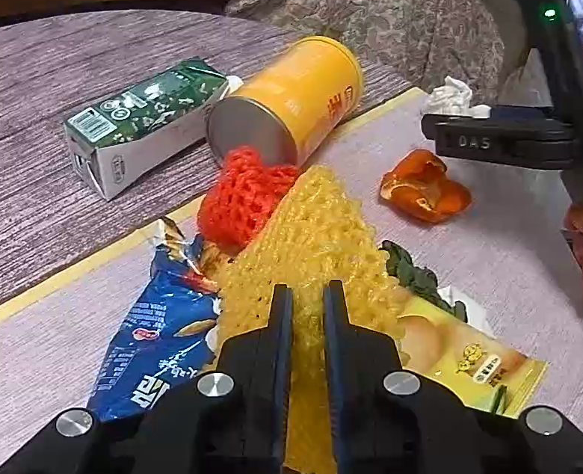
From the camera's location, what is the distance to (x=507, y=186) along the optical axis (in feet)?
1.078

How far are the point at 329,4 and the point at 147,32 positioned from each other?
39.2cm

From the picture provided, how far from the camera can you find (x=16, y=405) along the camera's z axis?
0.605 feet

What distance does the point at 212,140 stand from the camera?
296 mm

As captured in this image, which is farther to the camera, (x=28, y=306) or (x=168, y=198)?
(x=168, y=198)

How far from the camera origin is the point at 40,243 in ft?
0.828

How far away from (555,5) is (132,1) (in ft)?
2.275

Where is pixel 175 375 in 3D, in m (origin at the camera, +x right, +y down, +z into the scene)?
(-0.047, 0.057, 0.176)

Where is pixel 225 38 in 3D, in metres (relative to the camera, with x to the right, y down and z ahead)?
(-0.073, -0.211, 0.458)

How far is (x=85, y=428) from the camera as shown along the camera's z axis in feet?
0.223

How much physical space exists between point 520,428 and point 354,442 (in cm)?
2.8

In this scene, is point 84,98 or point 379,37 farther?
point 379,37

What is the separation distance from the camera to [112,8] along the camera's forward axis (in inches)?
25.97

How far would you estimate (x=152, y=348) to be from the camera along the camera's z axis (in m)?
0.187

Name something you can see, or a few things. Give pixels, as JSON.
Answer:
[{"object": "yellow net", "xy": [308, 262]}]

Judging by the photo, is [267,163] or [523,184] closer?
[267,163]

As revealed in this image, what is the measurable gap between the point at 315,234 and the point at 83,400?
0.145 meters

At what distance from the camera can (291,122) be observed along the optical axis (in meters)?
0.261
